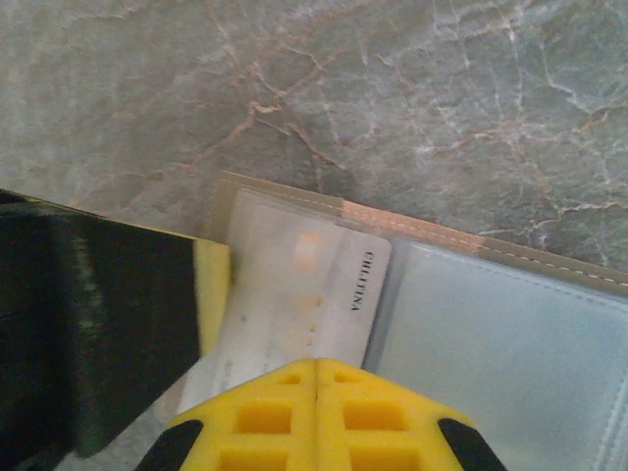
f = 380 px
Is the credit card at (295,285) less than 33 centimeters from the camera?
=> Yep
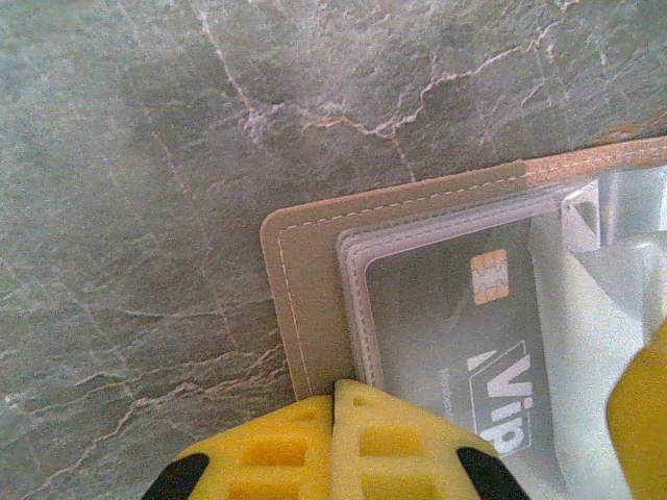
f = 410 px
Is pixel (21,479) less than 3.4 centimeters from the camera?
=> Nope
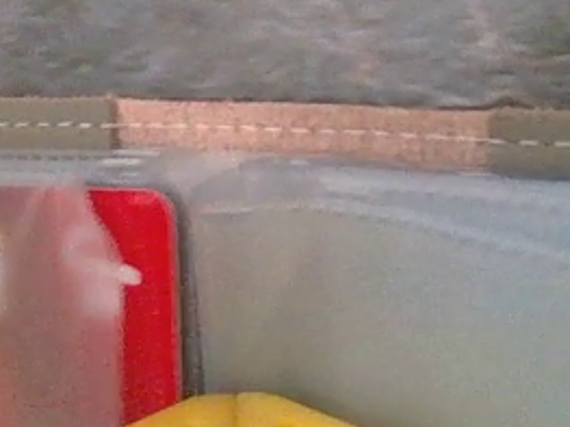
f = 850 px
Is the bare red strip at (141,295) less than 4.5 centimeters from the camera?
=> Nope
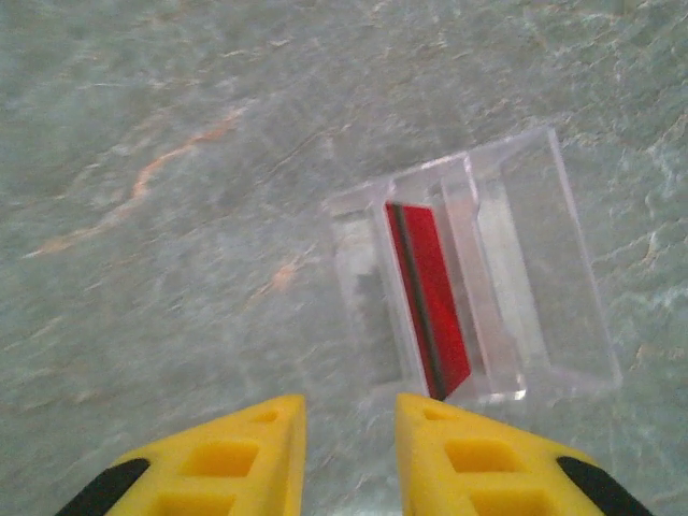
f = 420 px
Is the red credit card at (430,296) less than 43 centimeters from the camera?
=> Yep
